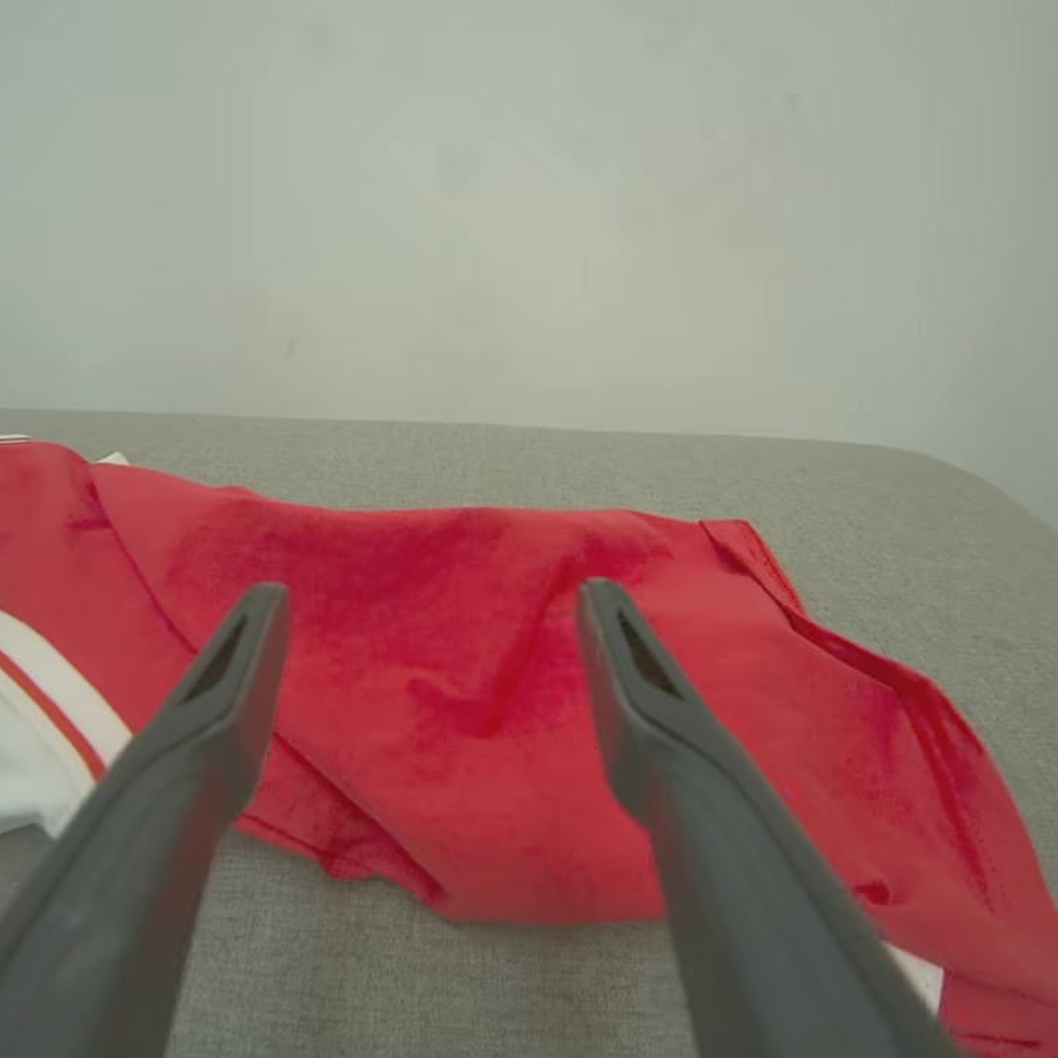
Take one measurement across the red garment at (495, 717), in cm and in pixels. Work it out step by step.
True size ≈ 12.8 cm
Endpoints: (445, 915), (549, 512)
Apparent size = √((549 − 445)² + (915 − 512)²) = 416 px
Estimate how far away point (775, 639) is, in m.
0.23
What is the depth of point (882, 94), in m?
0.53
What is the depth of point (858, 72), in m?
0.52
